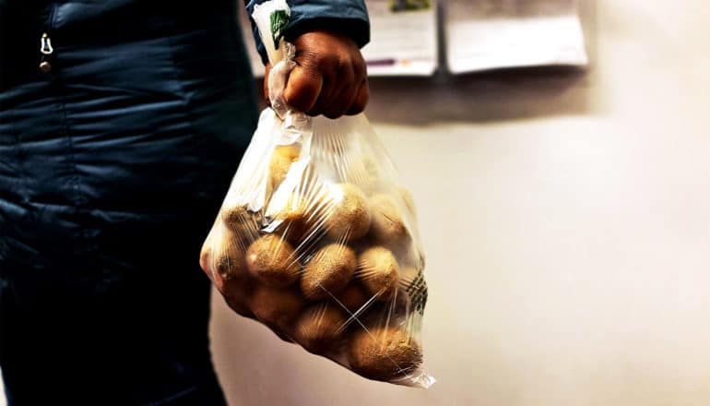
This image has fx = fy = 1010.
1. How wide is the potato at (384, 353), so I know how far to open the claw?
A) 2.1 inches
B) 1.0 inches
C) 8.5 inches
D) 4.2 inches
A
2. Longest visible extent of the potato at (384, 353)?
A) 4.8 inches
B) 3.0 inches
B
